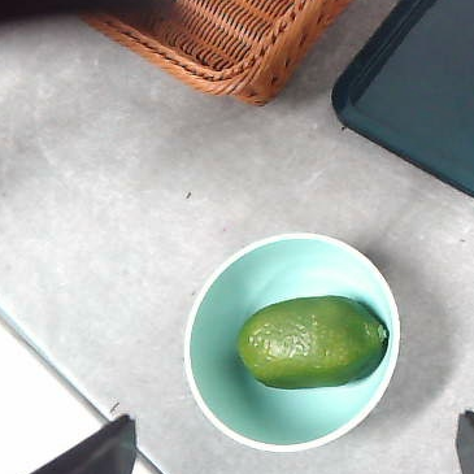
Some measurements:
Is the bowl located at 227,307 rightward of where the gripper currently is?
no
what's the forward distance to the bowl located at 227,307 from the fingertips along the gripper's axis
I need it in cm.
22.3
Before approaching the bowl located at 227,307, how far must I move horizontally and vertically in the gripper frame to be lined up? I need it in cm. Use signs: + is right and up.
-4.2, -6.5
